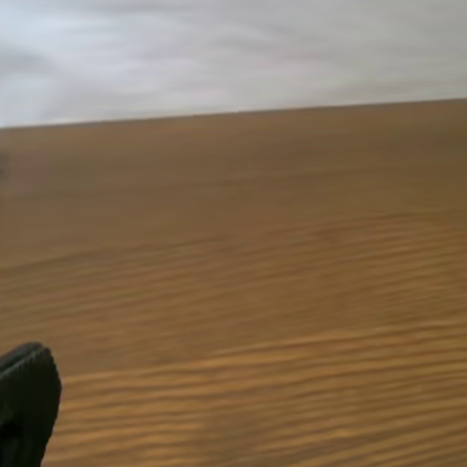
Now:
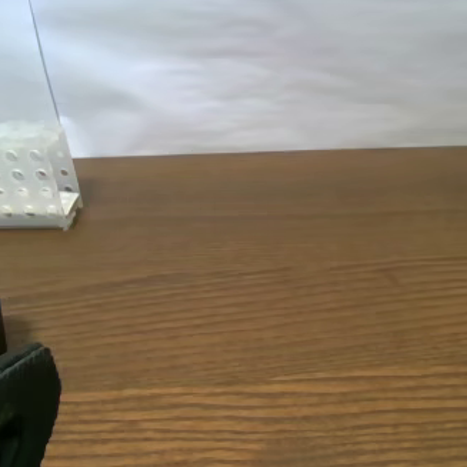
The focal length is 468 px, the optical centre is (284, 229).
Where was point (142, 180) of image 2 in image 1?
[59, 151]
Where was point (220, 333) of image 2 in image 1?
[152, 310]
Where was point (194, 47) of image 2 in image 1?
[108, 1]
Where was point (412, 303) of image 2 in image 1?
[351, 264]
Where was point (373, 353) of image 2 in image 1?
[314, 318]
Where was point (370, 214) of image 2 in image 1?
[307, 176]
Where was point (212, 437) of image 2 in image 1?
[146, 422]
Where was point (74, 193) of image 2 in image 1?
out of view
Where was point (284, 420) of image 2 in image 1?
[224, 396]
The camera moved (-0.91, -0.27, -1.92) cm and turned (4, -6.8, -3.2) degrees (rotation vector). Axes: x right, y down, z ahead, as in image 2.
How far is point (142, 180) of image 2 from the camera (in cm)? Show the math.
Match in image 1: (59, 151)
Lens distortion: small
Corrected for the turn = (59, 151) rotated by (-4, 6.8, 3.2) degrees = (129, 177)
Parallax in x = 129 − 142 = -13 px
Pixels from centre = 129 − 284 = -155 px
Depth = (focal length × move right − pixels from centre × move ahead) ÷ parallax = (468 × (-0.91) − (-155) × (-1.92)) ÷ (-13) = (-425.88 − 297.6) ÷ (-13) = -723.48 ÷ (-13) = 55.7 cm
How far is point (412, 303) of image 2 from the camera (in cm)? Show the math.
Match in image 1: (351, 264)
Lens distortion: small
Corrected for the turn = (351, 264) rotated by (-4, 6.8, 3.2) degrees = (407, 304)
Parallax in x = 407 − 412 = -5 px, too small to triangulate
Depth ≈ 37.6 cm
